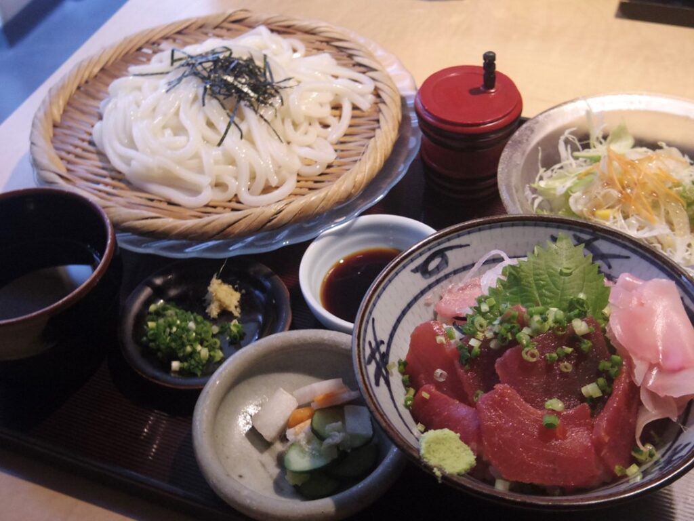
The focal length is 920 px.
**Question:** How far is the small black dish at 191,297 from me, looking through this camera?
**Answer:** Around 20.2in.

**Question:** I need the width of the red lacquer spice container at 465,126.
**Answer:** Around 2.2in.

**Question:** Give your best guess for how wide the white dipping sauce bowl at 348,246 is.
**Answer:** Around 2.8in.

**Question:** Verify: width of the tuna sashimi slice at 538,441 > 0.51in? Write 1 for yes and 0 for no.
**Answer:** 1

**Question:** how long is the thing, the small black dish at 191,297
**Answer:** Around 3.7in.

